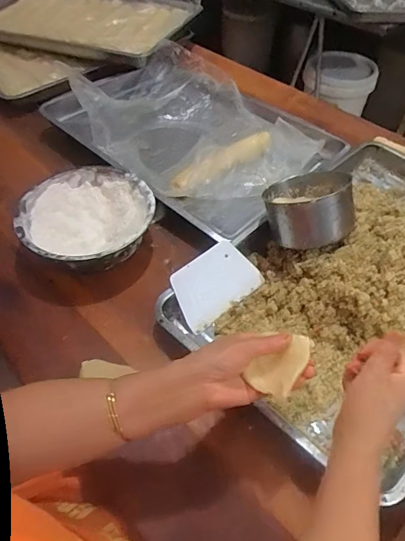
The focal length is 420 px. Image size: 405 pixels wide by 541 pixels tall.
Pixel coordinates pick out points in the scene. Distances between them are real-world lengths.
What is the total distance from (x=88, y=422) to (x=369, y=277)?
426mm

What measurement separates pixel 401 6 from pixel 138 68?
112.6cm

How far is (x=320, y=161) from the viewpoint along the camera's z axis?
35.64 inches

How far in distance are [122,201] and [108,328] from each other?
0.820 ft

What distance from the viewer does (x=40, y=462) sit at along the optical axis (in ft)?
1.356

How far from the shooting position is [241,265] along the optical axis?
0.692 metres

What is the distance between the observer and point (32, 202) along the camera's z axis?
71.8 cm

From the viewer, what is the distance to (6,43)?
3.579 ft

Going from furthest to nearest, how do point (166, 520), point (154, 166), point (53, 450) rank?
point (154, 166) > point (166, 520) > point (53, 450)

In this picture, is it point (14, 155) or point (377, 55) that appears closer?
point (14, 155)

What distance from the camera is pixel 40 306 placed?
66.2cm

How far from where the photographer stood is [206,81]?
1002mm

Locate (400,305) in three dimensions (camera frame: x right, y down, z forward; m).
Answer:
(0.274, 0.049, 0.586)

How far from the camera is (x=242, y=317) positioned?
648 millimetres

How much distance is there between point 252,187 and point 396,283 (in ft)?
1.194

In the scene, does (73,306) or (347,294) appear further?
(73,306)

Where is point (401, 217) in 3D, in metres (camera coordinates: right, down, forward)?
(0.319, -0.085, 0.680)

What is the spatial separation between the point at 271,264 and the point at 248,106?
0.453m

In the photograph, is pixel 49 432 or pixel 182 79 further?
pixel 182 79

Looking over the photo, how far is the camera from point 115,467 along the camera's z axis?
516mm

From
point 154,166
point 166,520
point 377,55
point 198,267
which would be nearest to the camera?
point 166,520

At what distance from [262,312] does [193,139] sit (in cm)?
49.4

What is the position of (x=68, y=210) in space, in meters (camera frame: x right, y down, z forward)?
(-0.237, -0.107, 0.751)
